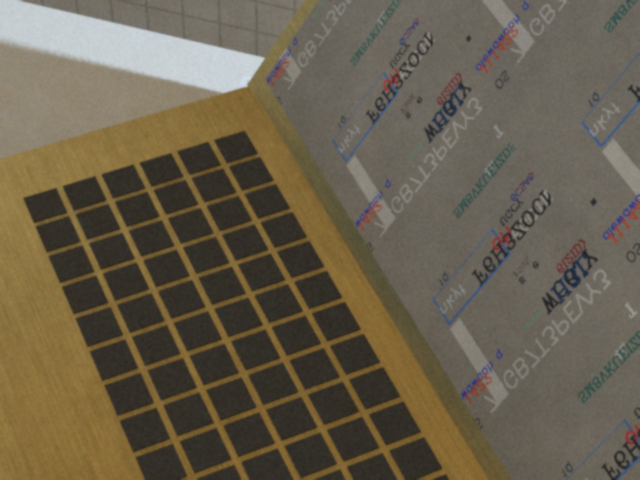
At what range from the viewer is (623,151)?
21.60 inches

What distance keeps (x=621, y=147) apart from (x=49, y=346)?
25.2 centimetres

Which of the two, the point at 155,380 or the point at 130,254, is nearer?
the point at 155,380

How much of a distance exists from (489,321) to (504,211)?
45mm

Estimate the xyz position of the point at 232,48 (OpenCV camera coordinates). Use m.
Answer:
(-0.069, -0.151, 1.141)

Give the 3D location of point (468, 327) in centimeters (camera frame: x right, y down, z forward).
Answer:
(6.1, 3.6, 59.6)

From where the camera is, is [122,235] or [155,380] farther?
[122,235]

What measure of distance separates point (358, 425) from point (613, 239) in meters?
0.130

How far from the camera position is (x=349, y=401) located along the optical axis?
1.971 feet

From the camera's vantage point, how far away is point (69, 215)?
66.4 centimetres

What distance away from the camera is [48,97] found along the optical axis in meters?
0.730

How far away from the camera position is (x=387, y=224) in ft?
2.093

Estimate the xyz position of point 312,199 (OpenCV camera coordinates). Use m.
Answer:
(-0.004, -0.019, 0.674)

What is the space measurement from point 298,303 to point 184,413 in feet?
0.244

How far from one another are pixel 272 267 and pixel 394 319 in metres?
0.061

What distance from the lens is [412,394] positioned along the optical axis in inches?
23.82

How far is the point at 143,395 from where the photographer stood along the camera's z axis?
23.62 inches

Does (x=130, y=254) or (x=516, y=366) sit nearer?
(x=516, y=366)

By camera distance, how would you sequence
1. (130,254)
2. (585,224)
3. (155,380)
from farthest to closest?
(130,254), (155,380), (585,224)

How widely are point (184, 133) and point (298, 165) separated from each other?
59mm

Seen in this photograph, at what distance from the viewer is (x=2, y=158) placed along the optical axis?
2.249ft

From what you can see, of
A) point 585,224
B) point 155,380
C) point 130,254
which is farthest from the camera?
point 130,254

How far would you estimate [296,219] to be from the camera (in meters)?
0.664
